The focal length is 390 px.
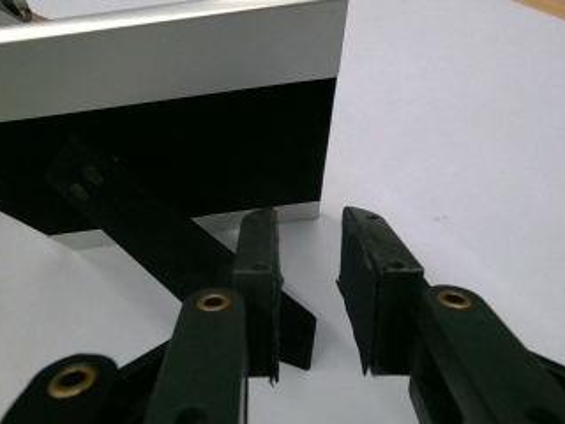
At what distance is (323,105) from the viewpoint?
14.2 centimetres

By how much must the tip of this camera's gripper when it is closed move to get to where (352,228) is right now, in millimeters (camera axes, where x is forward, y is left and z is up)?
(-18, -10, 2)

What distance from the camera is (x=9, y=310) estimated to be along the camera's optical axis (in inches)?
8.68

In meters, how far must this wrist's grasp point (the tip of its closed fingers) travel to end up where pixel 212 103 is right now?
0.059

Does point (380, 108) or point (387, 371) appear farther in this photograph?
point (380, 108)

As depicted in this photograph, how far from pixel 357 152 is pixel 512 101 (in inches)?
5.13

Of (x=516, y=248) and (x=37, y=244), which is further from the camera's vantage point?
(x=37, y=244)

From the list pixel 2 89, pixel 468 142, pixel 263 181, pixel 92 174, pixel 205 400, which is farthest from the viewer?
pixel 468 142

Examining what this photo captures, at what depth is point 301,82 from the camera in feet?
0.426

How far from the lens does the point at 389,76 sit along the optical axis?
317 millimetres

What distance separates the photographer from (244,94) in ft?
0.432

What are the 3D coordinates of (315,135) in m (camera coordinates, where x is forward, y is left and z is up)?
(0.158, -0.013, 0.032)

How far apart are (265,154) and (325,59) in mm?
54

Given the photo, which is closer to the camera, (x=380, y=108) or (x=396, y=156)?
(x=396, y=156)

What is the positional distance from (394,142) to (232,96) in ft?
0.569

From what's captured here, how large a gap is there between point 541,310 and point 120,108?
8.71 inches

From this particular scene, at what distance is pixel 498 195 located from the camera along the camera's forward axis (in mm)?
244

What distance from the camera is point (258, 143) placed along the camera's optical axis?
0.519 ft

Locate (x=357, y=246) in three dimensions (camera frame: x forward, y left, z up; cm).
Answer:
(8.8, -1.7, -0.8)

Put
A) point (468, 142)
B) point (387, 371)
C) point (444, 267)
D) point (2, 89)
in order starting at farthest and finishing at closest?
1. point (468, 142)
2. point (444, 267)
3. point (2, 89)
4. point (387, 371)

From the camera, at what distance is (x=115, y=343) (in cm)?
20.6

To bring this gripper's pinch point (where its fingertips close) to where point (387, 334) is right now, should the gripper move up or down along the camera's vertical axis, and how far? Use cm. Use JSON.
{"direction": "down", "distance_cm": 1.8}

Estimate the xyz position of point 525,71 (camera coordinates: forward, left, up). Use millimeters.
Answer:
(311, -196, 114)

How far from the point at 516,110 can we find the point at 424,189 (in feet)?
0.354

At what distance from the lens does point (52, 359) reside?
0.203 meters

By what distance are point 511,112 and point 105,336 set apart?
0.312 meters

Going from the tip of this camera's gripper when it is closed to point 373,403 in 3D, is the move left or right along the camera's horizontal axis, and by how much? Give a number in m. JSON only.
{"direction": "right", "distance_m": 0.036}
